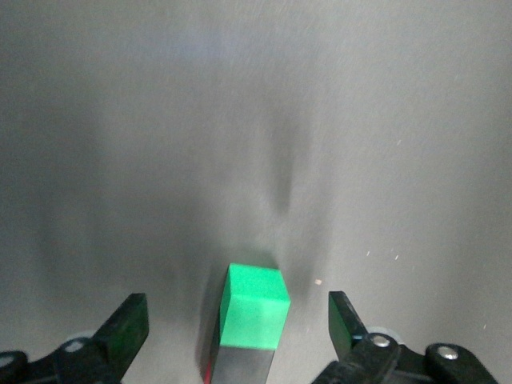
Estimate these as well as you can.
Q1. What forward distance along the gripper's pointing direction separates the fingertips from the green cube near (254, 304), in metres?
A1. Estimated 0.005 metres.

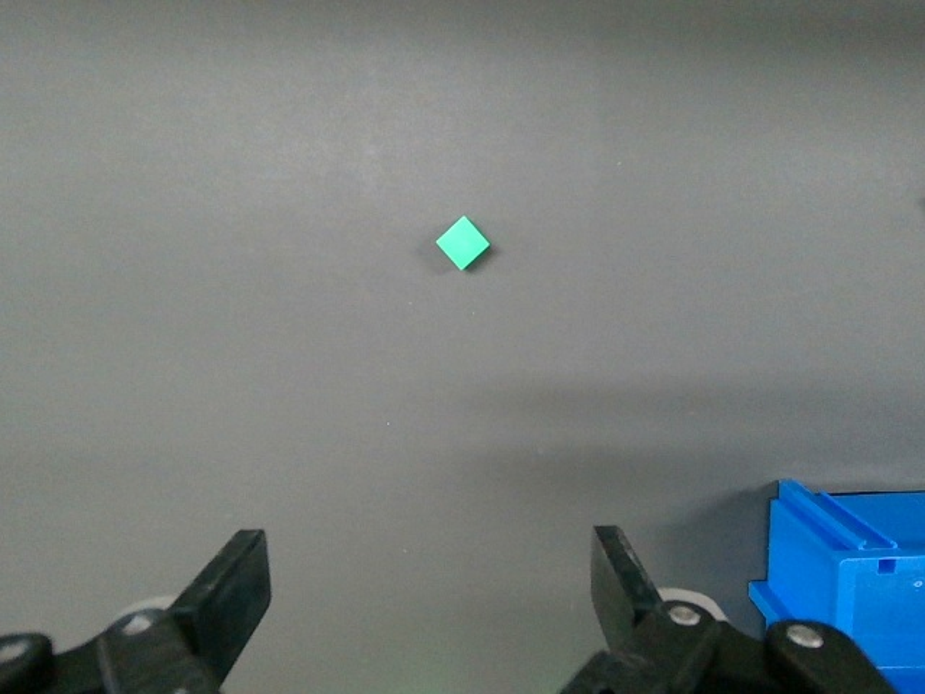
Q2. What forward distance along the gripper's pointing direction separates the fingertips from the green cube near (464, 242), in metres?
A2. Estimated 0.374 metres.

